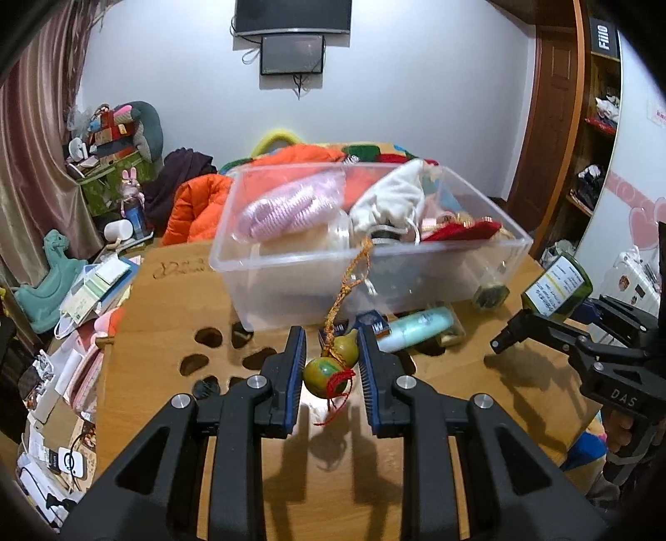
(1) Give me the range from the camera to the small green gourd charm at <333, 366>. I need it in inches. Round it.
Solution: 4
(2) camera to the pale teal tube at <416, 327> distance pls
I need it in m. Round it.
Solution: 0.18
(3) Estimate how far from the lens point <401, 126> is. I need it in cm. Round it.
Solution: 165
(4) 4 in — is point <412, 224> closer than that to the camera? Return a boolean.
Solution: False
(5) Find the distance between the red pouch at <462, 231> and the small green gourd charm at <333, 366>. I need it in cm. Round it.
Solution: 13
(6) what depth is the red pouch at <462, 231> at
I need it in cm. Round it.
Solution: 16
